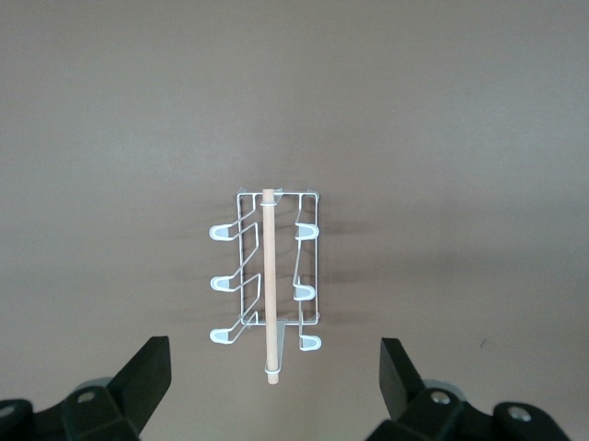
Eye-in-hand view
Quick one: depth of the point at (513,289) (mm)? Answer in a sentence.
=> The point at (513,289) lies at roughly 611 millimetres from the camera.
Calculate the distance from the point at (513,289) to the point at (460,303). I need it in mm. Answer in a sentence.
=> Taking depth into account, the point at (513,289) and the point at (460,303) are 93 millimetres apart.
Estimate the camera's range to the point at (282,152). I need it in mm. Answer in a sentence.
=> The point at (282,152) has a depth from the camera of 583 millimetres.
Please report the distance between the lens and the point at (197,276). I need it in mm. Answer in a sentence.
=> Along the camera's viewing axis, the point at (197,276) is 615 millimetres out.
